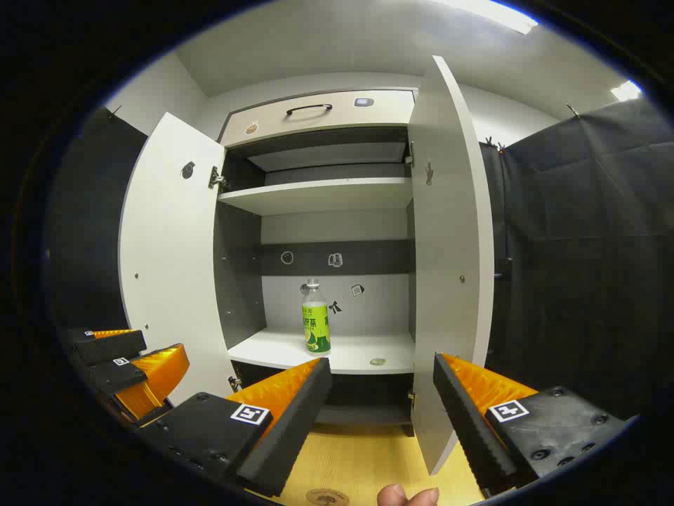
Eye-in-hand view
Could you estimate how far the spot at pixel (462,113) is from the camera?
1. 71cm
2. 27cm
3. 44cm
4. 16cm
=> 4. 16cm
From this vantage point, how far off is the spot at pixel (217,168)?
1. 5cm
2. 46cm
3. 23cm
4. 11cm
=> 2. 46cm
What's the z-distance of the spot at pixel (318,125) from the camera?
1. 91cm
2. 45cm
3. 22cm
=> 2. 45cm
